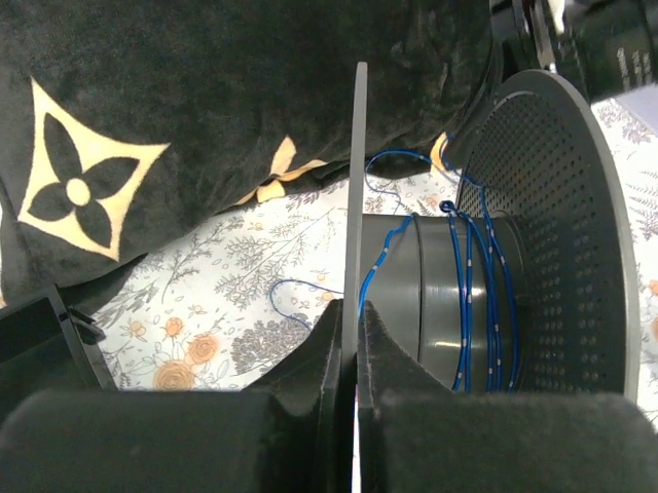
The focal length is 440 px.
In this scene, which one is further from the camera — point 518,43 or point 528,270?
point 518,43

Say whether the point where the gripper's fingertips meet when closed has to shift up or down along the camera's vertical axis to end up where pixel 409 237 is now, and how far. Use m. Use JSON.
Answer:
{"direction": "up", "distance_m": 0.024}

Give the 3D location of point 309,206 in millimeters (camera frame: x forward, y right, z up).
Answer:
(542, -22, 48)

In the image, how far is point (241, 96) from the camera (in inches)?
15.71

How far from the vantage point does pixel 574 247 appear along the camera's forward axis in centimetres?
11.7

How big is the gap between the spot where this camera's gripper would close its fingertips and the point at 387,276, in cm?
1.6

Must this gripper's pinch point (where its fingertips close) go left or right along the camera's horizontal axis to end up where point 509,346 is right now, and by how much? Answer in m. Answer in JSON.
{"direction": "right", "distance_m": 0.053}

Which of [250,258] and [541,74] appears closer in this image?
[541,74]

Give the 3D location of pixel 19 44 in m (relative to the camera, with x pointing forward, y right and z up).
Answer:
(0.352, -0.235, 0.154)

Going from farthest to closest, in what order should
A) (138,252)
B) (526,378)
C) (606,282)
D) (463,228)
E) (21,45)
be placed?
(138,252), (21,45), (463,228), (526,378), (606,282)

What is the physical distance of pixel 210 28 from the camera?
0.373 m

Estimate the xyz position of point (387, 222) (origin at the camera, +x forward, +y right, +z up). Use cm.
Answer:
(16.7, 2.2, 0.9)

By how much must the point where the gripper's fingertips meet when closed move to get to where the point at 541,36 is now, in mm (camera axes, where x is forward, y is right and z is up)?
(62, 96, 124)

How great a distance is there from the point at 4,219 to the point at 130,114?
17.7 centimetres

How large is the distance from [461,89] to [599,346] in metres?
0.443

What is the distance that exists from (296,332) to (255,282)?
7.3 centimetres

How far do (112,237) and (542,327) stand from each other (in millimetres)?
403

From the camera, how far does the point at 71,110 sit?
1.201 ft

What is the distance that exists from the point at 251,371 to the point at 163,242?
159 mm

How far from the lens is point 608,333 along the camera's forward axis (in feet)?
0.331

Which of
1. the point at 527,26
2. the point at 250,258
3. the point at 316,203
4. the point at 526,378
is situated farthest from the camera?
the point at 316,203

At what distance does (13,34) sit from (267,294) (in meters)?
0.309

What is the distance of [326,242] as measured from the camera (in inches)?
20.60

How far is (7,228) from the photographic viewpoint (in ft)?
1.425

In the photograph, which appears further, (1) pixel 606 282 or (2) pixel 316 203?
(2) pixel 316 203

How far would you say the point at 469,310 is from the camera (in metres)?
0.148

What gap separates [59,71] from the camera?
35.7cm
